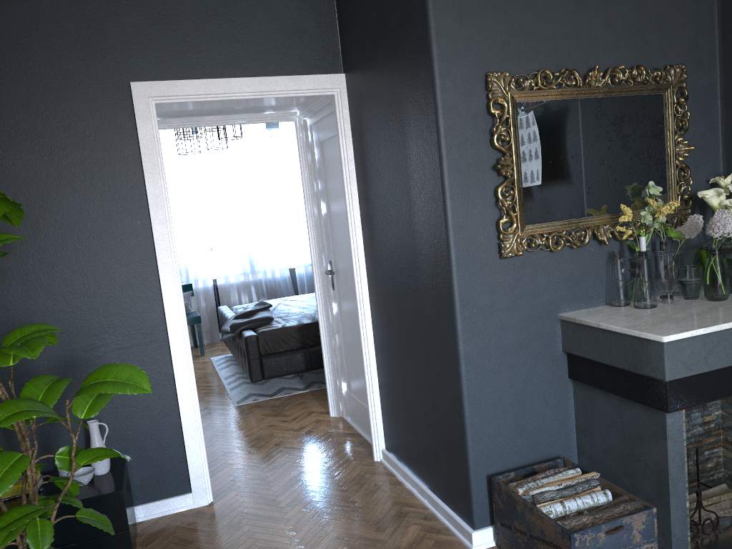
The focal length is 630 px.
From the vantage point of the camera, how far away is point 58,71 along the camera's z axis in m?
3.10

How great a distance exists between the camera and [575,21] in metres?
2.73

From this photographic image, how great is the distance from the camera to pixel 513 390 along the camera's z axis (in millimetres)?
2795

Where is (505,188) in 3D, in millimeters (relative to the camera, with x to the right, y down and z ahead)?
(585, -403, 2655)

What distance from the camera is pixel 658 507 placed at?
2.49 m

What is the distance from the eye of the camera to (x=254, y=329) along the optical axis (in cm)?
559

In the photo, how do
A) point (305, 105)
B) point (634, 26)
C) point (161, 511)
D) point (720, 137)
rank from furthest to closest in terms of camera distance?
point (305, 105) → point (161, 511) → point (720, 137) → point (634, 26)

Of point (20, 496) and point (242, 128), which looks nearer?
point (20, 496)

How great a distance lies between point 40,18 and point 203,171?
15.5 ft

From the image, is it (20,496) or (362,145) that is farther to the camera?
(362,145)

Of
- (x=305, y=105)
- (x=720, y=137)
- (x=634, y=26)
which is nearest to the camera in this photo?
(x=634, y=26)

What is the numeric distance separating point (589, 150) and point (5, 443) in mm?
3136

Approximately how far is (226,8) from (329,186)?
131 cm

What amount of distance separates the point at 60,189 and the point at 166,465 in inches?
60.8

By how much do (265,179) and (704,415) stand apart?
599 cm

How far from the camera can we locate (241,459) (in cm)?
410

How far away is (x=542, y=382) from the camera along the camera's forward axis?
2.84 m

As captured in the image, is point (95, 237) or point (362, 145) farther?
point (362, 145)

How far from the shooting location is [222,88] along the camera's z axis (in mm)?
3331

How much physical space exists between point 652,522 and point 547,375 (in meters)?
0.73

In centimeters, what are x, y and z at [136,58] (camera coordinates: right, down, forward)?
(-117, -114, 321)

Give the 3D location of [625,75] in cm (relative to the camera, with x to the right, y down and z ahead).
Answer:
(115, -92, 280)

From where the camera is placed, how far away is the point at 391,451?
3727 mm
